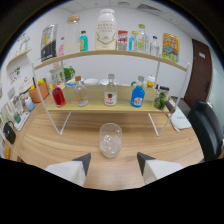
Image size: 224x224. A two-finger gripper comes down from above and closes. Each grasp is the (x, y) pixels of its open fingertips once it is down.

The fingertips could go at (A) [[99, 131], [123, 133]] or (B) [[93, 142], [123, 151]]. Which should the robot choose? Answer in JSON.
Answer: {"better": "A", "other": "slips"}

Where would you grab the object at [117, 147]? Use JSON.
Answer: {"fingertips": [[96, 136], [125, 137]]}

